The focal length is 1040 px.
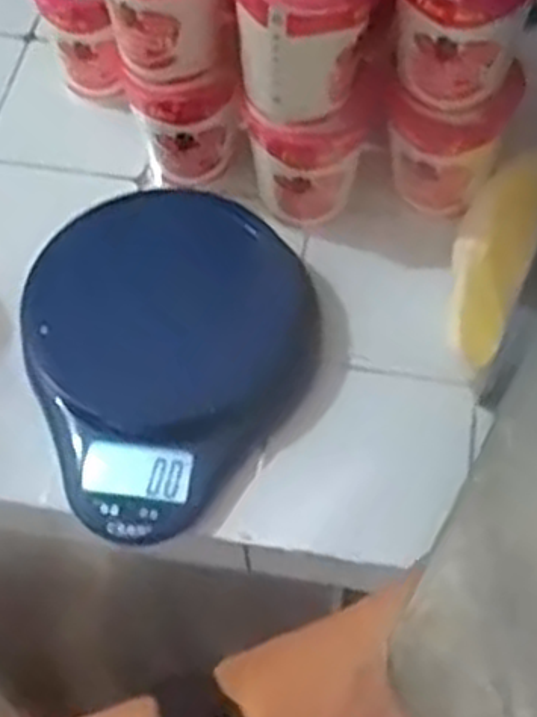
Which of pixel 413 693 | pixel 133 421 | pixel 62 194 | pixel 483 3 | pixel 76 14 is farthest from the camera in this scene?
pixel 62 194

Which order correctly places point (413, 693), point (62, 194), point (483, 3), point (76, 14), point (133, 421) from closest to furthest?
point (413, 693) → point (483, 3) → point (133, 421) → point (76, 14) → point (62, 194)

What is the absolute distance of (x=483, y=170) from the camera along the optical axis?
1.775ft

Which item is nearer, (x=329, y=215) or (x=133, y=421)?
(x=133, y=421)

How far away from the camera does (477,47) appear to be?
0.453 meters

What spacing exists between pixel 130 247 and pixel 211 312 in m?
0.053

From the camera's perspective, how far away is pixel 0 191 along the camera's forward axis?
60.8 centimetres

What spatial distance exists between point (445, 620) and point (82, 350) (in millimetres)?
239

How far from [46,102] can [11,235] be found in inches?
3.70

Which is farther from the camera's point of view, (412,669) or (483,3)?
(483,3)

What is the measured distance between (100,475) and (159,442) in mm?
31

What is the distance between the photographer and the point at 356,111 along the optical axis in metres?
0.544

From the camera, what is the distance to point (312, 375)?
0.522 metres

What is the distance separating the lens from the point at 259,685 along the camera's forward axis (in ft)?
1.207

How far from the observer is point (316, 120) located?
49.1 centimetres

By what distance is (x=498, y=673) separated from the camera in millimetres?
333

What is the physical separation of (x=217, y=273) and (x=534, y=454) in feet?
0.681

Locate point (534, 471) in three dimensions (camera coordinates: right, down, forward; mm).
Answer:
(92, 39, 363)

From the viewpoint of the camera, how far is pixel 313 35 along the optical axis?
1.430 ft

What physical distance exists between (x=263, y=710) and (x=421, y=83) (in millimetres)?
279

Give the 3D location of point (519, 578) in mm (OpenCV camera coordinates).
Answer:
(82, 72, 348)

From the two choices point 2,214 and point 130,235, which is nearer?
point 130,235

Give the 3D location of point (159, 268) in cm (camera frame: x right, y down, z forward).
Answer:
(-5.5, -4.5, 52.0)
